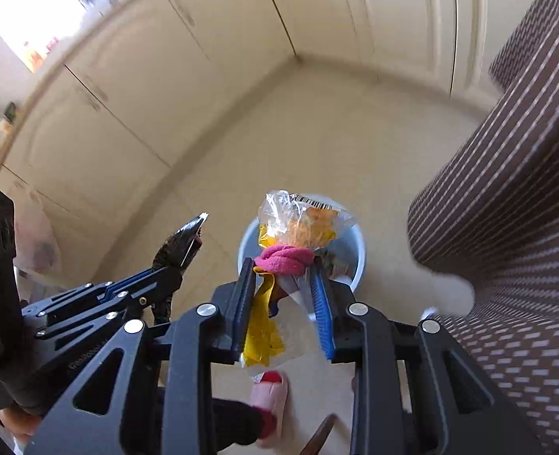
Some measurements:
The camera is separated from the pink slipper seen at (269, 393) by 53.4 centimeters.
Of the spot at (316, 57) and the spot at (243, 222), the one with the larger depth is the spot at (316, 57).
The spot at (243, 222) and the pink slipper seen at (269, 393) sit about 56.2 centimeters from each other.
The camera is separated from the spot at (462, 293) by 50.7 centimeters.
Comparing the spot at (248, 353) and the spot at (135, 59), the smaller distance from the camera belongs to the spot at (248, 353).
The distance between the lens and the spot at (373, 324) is 7.2 centimeters.
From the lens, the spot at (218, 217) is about 89.1 centimeters away.
